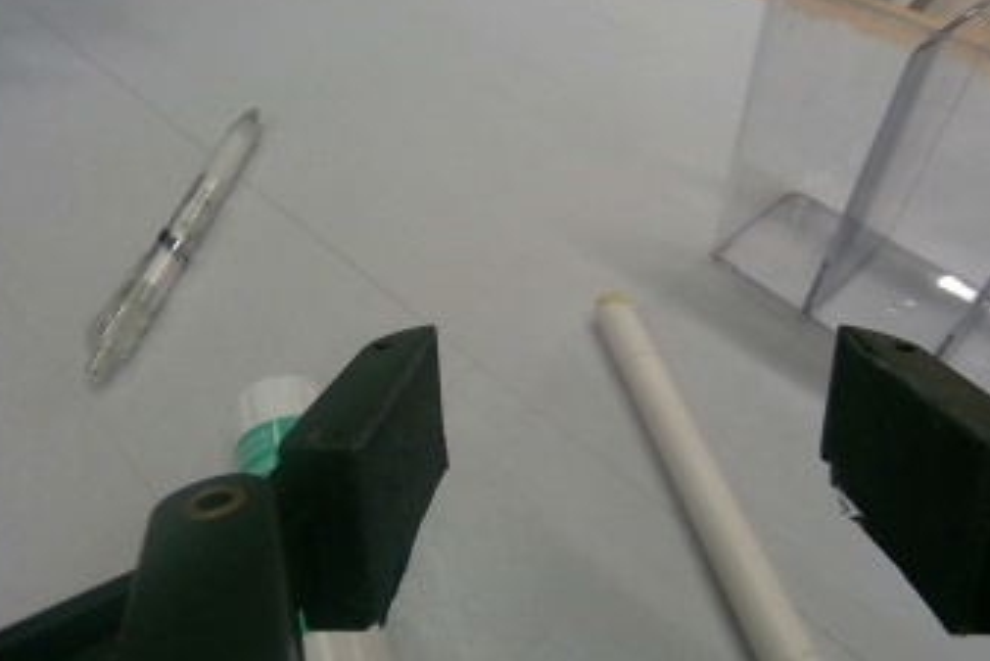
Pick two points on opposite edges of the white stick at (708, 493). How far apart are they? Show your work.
True span ≈ 1.2 cm
Endpoints: (686, 505), (728, 484)
Span in pixels = √((728 − 686)² + (505 − 484)²) = 47 px
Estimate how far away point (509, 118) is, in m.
0.297
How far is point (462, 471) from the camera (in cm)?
18.3
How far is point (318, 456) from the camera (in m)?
0.068
